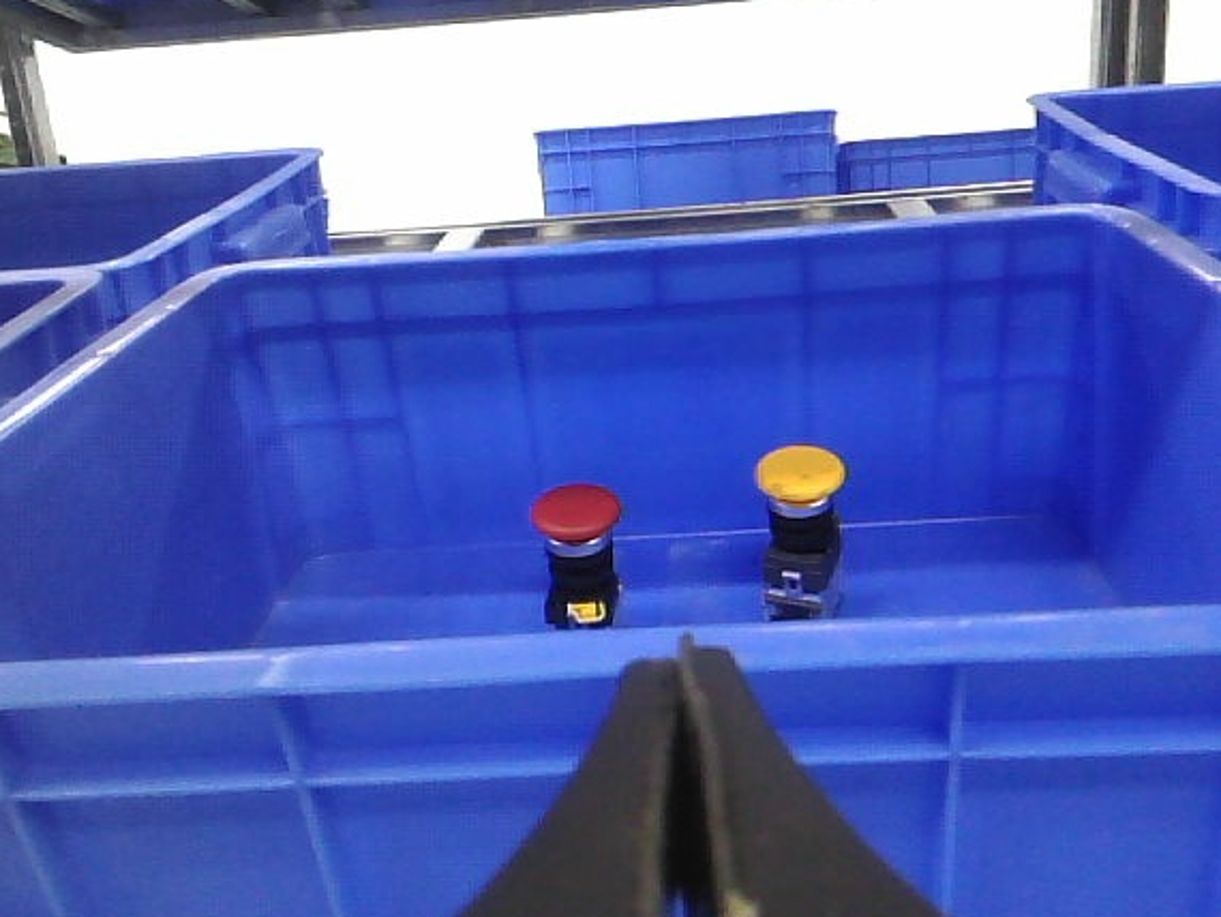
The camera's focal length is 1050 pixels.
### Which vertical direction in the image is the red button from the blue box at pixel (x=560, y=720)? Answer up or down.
Up.

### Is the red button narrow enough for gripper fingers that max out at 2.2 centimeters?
No.

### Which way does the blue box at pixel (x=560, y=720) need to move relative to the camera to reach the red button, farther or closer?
Farther.

